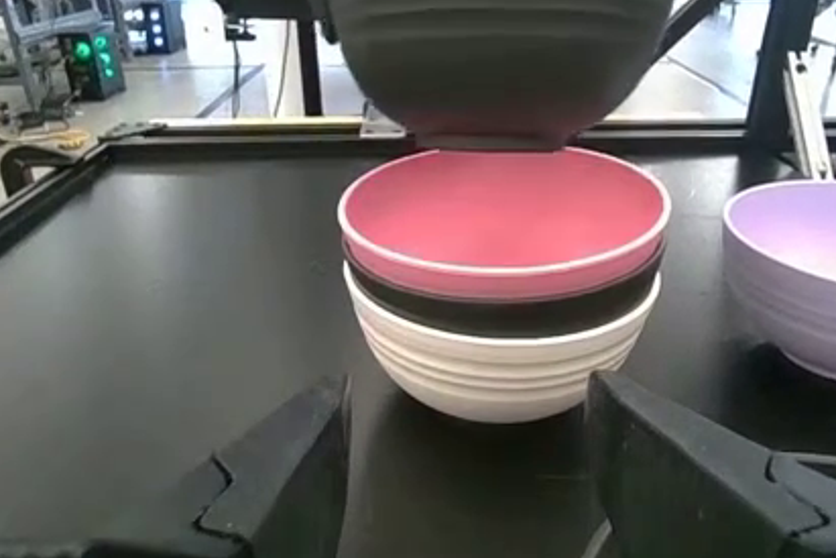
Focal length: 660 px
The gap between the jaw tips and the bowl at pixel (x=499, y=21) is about 152 mm.
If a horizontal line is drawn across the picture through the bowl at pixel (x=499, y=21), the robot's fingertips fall below it.
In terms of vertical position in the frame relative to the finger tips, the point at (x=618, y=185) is further up.
